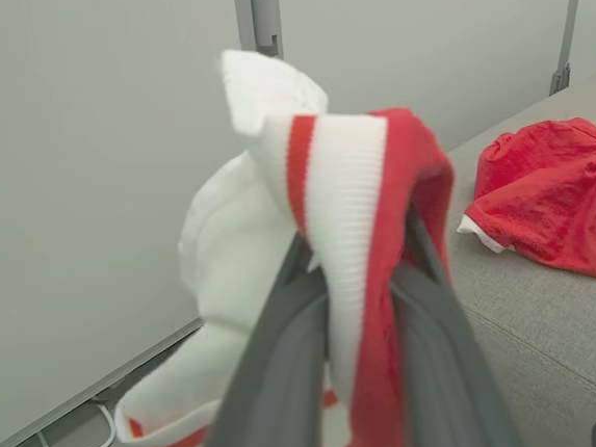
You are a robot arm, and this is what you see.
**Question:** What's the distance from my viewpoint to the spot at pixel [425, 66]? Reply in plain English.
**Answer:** The spot at pixel [425, 66] lies at roughly 1006 millimetres from the camera.

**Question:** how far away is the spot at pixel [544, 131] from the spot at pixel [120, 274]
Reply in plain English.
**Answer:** The real-world distance between the spot at pixel [120, 274] and the spot at pixel [544, 131] is approximately 588 millimetres.

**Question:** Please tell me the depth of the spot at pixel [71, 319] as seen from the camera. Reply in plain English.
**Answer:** The camera depth at the spot at pixel [71, 319] is 731 millimetres.

